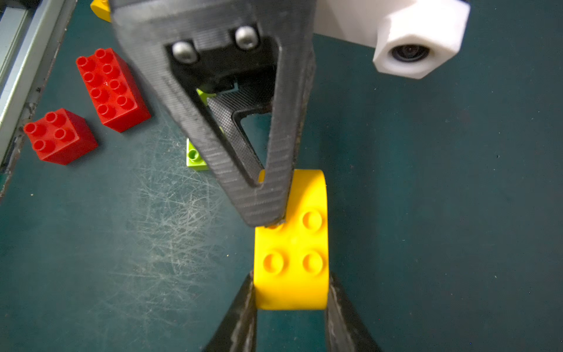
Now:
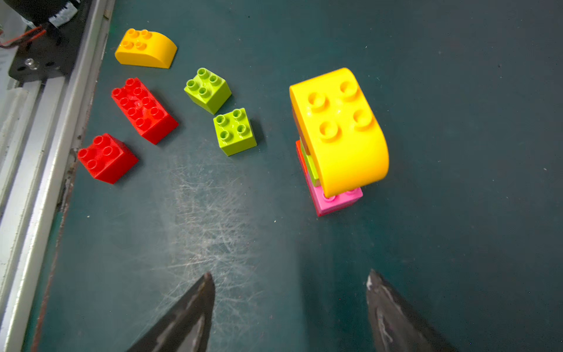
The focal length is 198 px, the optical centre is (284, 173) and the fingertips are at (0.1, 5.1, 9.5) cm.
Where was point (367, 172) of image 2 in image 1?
[306, 302]
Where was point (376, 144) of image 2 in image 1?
[319, 287]
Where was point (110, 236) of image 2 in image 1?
[52, 223]
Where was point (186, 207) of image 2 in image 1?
[140, 214]
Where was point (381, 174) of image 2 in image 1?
[319, 305]
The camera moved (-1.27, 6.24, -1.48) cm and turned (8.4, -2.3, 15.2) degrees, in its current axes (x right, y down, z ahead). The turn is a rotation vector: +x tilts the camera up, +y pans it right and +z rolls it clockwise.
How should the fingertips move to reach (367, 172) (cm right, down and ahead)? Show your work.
Same point in image 1: (306, 302)
Lens distortion: small
Without the rotation = (306, 302) rotated by (-8.4, 2.3, -15.2) degrees = (358, 336)
Parallax in y = 336 − 172 = 164 px
Pixels from centre = 336 − 173 = 163 px
Depth = (focal length × move down − pixels from centre × move ahead) ÷ parallax = (198 × 6.24 − 163 × (-1.48)) ÷ 164 = (1235.52 − (-241.24)) ÷ 164 = 1476.76 ÷ 164 = 9.0 cm
Right of the camera = (x − centre x) × depth ÷ focal length = (367 − 284) × 9.0 ÷ 198 = 3.8 cm
Down from the camera = (y − centre y) × depth ÷ focal length = (172 − 173) × 9.0 ÷ 198 = 0.0 cm
From the fingertips = (right, down, depth) − fingertips = (3.8, 0.0, 9.0) − (0.1, 5.1, 9.5) = (3.7, -5.1, -0.5) cm
If I closed now, would that point be between the fingertips? no
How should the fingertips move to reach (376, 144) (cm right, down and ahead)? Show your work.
Same point in image 1: (319, 287)
Lens distortion: small
Without the rotation = (319, 287) rotated by (-8.4, 2.3, -15.2) degrees = (367, 314)
Parallax in y = 314 − 144 = 170 px
Pixels from centre = 314 − 173 = 141 px
Depth = (focal length × move down − pixels from centre × move ahead) ÷ parallax = (198 × 6.24 − 141 × (-1.48)) ÷ 170 = (1235.52 − (-208.68)) ÷ 170 = 1444.2 ÷ 170 = 8.5 cm
Right of the camera = (x − centre x) × depth ÷ focal length = (376 − 284) × 8.5 ÷ 198 = 3.9 cm
Down from the camera = (y − centre y) × depth ÷ focal length = (144 − 173) × 8.5 ÷ 198 = -1.2 cm
From the fingertips = (right, down, depth) − fingertips = (3.9, -1.2, 8.5) − (0.1, 5.1, 9.5) = (3.8, -6.3, -1.0) cm
If I closed now, would that point be between the fingertips? no
